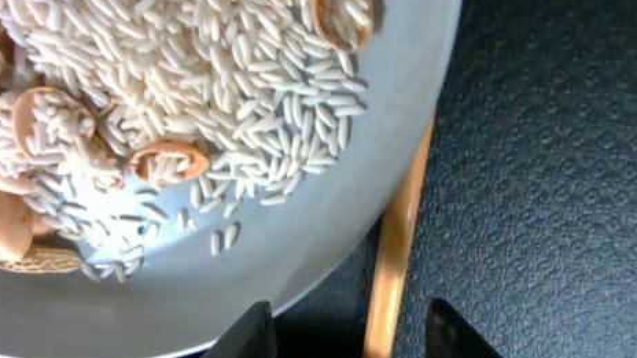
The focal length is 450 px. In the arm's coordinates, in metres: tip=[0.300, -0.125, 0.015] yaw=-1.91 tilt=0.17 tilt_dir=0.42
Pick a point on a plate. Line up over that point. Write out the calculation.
Plate: at (48, 320)
Spot straight below the gripper: (360, 268)
Error right in the image ≈ -0.078 m
Error up in the image ≈ -0.013 m
Image right, in the arm's axes = (cos(yaw), sin(yaw)) = (cos(-1.91), sin(-1.91)) = (-0.333, -0.943)
Image up, in the arm's axes = (-sin(yaw), cos(yaw)) = (0.943, -0.333)
Move = error right × image right + error up × image up = -0.078 × (-0.333, -0.943) + (-0.013) × (0.943, -0.333) = (0.014, 0.078) m
Goal = tip + move = (0.300, -0.125) + (0.014, 0.078) = (0.314, -0.047) m
Distance to move = √(0.014² + 0.078²) = 0.079 m
Lined up to begin with (within 0.02 m)? 0.079 ≥ 0.02, so no
